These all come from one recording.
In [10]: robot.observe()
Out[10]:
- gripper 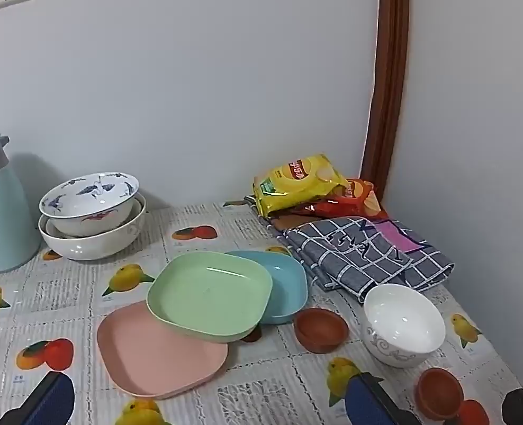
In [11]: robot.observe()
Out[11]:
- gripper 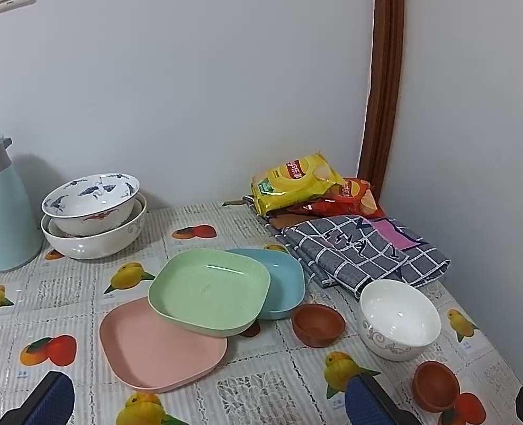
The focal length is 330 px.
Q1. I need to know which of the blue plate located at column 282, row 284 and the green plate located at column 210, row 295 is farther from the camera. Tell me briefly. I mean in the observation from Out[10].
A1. The blue plate.

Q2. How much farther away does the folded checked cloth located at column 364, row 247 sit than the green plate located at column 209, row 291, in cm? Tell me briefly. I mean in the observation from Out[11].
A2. About 14.6 cm further away.

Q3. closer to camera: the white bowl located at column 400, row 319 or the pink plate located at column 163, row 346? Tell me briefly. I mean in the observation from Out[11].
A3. That's the pink plate.

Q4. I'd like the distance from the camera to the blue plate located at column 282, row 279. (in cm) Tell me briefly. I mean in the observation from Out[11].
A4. I'd say 48.9 cm.

